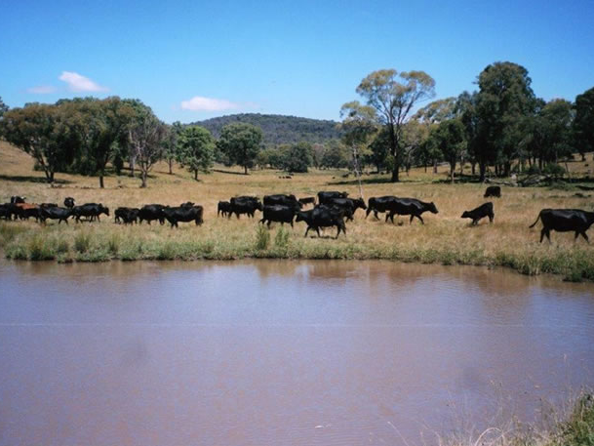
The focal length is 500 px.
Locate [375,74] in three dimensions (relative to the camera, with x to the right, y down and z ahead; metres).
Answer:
(9.27, -17.61, 58.82)

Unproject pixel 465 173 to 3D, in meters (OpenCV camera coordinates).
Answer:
(26.68, -7.86, 78.23)

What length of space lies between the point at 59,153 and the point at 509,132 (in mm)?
49602

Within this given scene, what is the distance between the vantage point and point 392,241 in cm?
1827

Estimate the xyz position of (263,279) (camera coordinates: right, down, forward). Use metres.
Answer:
(-0.93, 1.58, 13.86)

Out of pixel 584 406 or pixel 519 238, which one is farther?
pixel 519 238

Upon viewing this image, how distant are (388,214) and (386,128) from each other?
4082 centimetres

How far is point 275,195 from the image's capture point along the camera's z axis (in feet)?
90.5

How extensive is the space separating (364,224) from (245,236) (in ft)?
20.1

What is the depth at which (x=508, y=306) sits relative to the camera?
36.1 feet

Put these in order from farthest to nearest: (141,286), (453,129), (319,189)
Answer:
(453,129), (319,189), (141,286)

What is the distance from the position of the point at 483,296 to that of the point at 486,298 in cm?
17

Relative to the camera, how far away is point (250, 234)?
19.6 m

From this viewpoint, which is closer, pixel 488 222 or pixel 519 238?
pixel 519 238

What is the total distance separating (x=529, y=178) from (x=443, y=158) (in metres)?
26.9

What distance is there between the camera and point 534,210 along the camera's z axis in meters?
25.3

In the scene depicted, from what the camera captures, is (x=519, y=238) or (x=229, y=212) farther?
(x=229, y=212)

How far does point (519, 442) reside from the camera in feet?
16.2

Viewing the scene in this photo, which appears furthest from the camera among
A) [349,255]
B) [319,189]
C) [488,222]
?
[319,189]

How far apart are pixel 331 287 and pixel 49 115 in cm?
4979

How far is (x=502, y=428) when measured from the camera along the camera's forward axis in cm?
569

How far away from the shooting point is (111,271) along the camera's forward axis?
14.8m

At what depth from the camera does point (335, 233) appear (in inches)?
816
